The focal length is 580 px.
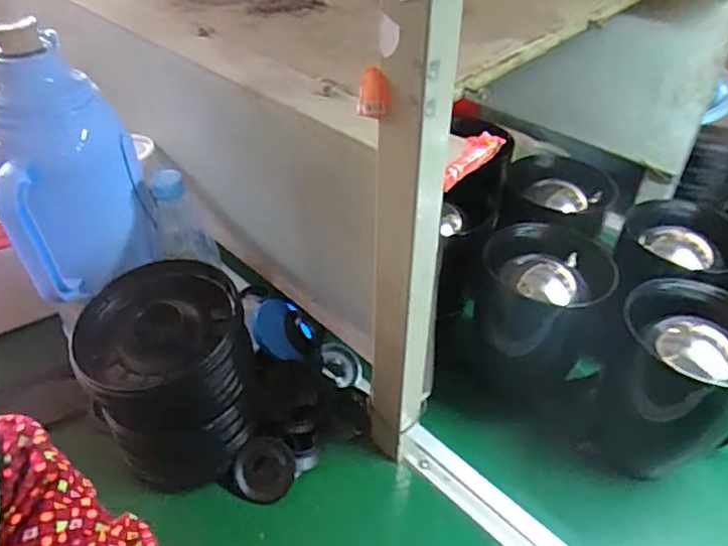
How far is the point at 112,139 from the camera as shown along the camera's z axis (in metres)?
0.566

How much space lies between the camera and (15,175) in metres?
0.517

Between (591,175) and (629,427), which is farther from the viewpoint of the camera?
(591,175)

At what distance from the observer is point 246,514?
0.564m

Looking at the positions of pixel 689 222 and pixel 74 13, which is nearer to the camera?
pixel 689 222

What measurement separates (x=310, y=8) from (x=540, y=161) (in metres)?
0.346

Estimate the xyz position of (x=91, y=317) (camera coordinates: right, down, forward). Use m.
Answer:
(-0.238, 0.039, 0.509)

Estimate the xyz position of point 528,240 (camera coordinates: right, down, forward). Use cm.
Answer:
(17.9, -3.6, 62.3)

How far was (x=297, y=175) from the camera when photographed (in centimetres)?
61.6

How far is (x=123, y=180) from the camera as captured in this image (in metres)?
0.597

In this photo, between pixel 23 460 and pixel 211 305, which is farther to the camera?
pixel 211 305

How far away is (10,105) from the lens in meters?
0.507

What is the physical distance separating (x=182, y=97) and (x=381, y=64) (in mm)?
409

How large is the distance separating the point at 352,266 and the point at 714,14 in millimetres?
554

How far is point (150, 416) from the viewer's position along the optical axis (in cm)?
49.8

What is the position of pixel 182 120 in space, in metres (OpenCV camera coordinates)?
(-0.230, -0.194, 0.738)

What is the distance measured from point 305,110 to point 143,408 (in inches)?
11.47

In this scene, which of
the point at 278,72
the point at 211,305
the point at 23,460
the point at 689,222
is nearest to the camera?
the point at 23,460

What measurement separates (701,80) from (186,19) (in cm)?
66.7

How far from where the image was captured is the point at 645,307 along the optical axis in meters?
0.540

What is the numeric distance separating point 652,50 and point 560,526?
2.020ft

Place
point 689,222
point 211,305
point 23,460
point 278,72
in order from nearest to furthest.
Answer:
point 23,460 < point 211,305 < point 278,72 < point 689,222

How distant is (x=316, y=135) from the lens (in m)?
0.524
